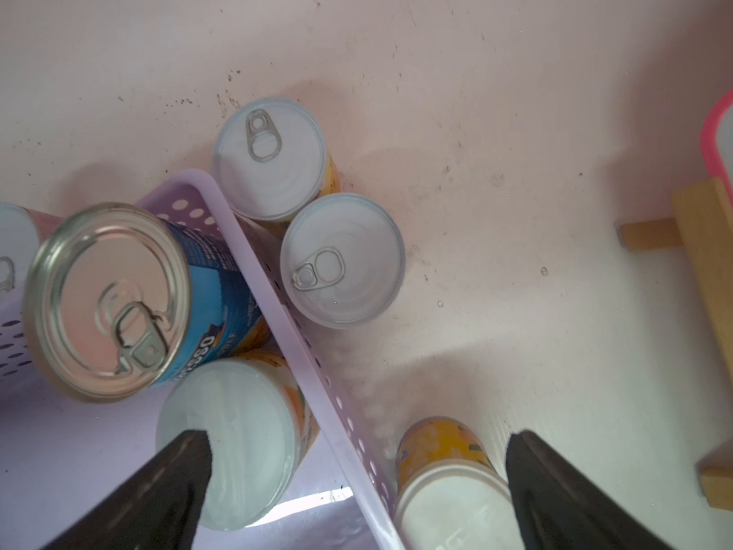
- TCP lateral offset to the yellow can at (276, 170): Left 5.8 centimetres.
- TCP lateral offset to the lilac basket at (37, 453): Left 27.8 centimetres.
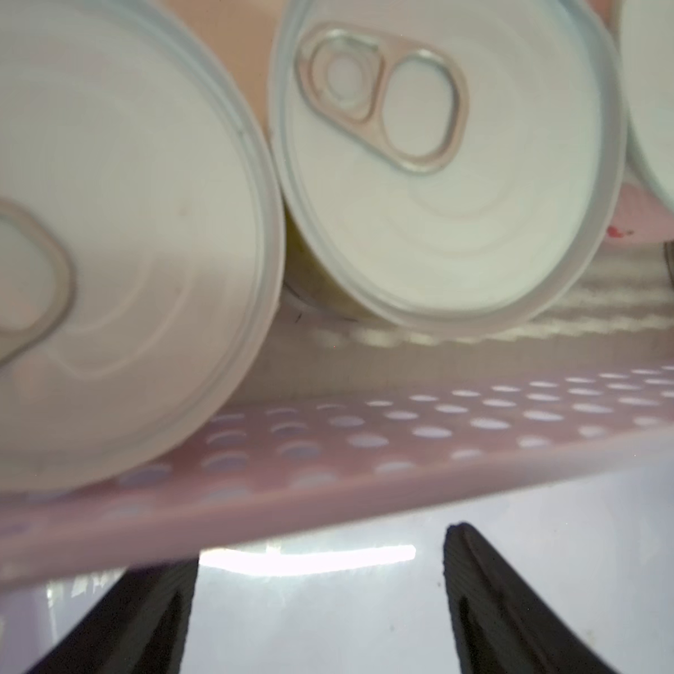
- TCP lateral offset to the can at (446, 118): Right 2.5 centimetres.
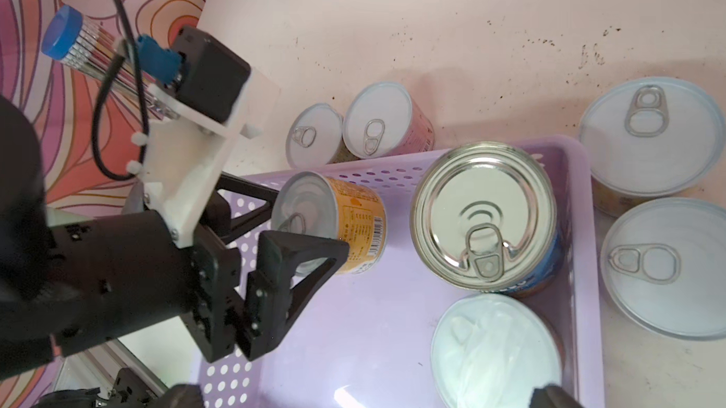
- TCP lateral offset to the blue-labelled can at (484, 219): Right 6.7 centimetres.
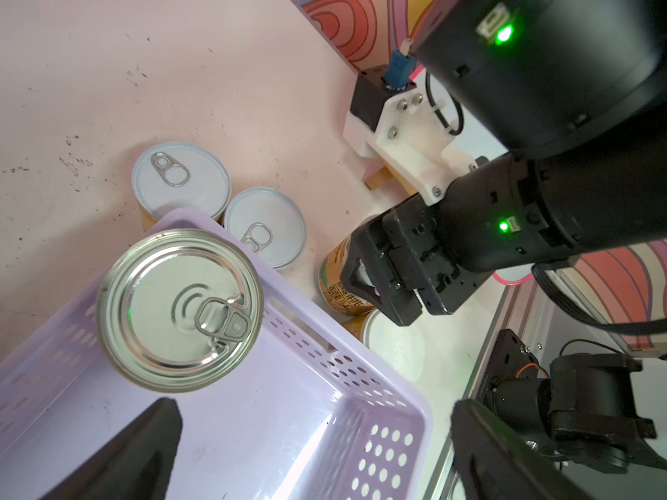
- TCP lateral offset to the small can at (343, 300): Right 3.0 centimetres.
